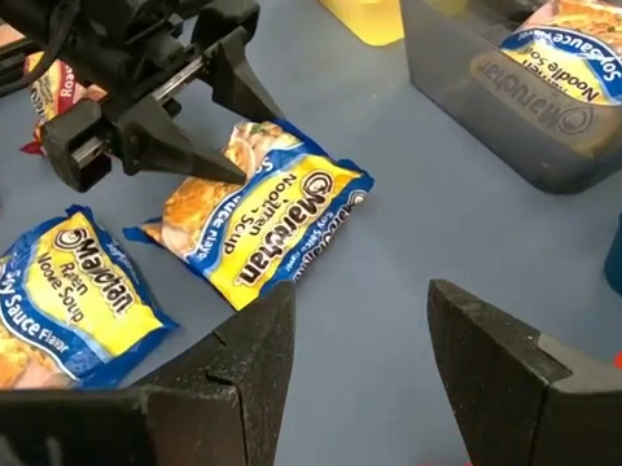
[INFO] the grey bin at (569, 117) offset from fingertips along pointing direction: 13.7 centimetres
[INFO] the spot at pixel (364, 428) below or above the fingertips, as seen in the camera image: below
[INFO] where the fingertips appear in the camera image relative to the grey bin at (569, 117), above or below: below
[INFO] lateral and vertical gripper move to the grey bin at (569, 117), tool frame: right 11.7 centimetres, up 3.3 centimetres
